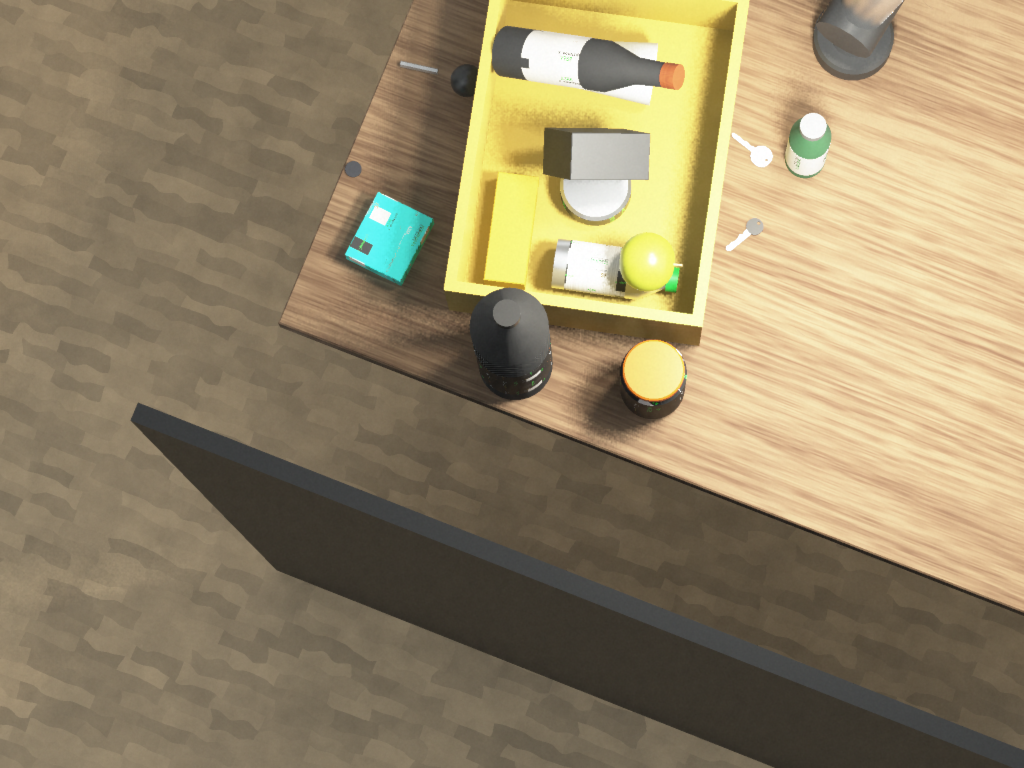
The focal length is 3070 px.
Give me the depth of the point at (x=672, y=131). (Unit: m) Roughly is fine.
Its depth is about 3.7 metres.

Give me the depth of the jar at (x=653, y=379). (Unit: m) Roughly is fine.
Its depth is about 3.5 metres.

Give me the depth of the point at (x=697, y=267). (Unit: m) Roughly is fine.
Its depth is about 3.7 metres.

Give me the depth of the ball at (x=464, y=80). (Unit: m) Roughly is fine.
Its depth is about 3.7 metres.

Give me the depth of the bottle at (x=512, y=343). (Unit: m) Roughly is fine.
Its depth is about 3.4 metres.

Give me the depth of the point at (x=353, y=259). (Unit: m) Roughly is fine.
Its depth is about 3.6 metres.

